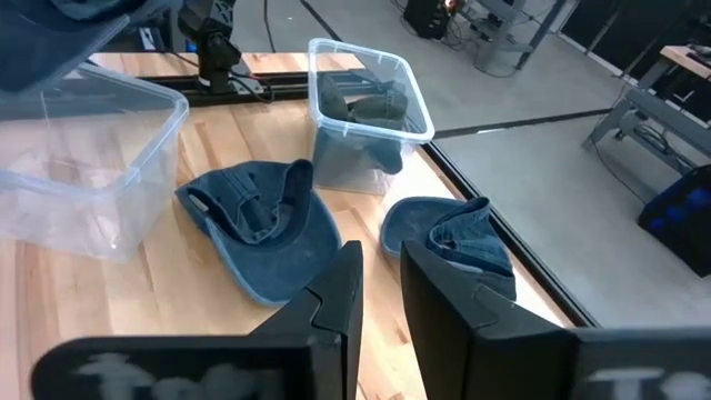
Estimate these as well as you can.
### If you measured straight from pixel (702, 192) to pixel (224, 148) with a ruler, what would you get? Reply in plain English.
Roughly 8.5 feet.

### How distant is pixel (626, 116) from pixel (631, 140)? Reply in plain English.
Best guess: 1.0 feet.

### Now determine: pixel (702, 192) or pixel (626, 116), which is farther from the camera? Reply in plain English.
Pixel (626, 116) lies farther out.

